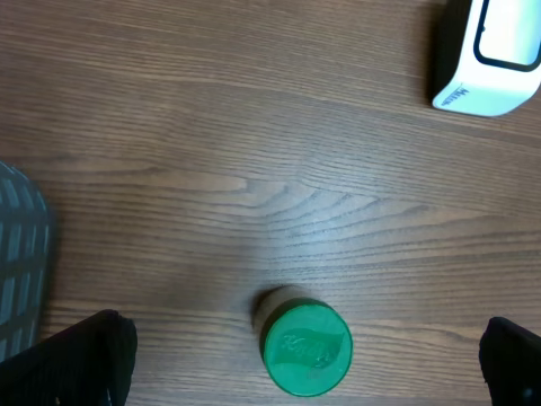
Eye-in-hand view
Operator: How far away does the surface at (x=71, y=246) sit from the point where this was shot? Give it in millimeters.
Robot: 326 millimeters.
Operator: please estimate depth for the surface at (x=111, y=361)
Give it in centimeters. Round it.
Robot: 9 centimeters.
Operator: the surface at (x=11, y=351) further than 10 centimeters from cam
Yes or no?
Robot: Yes.
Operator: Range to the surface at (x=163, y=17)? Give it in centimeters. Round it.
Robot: 35 centimeters.
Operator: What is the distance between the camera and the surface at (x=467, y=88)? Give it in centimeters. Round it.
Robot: 33 centimeters.
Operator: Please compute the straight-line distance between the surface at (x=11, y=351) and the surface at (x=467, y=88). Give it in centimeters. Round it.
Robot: 41 centimeters.
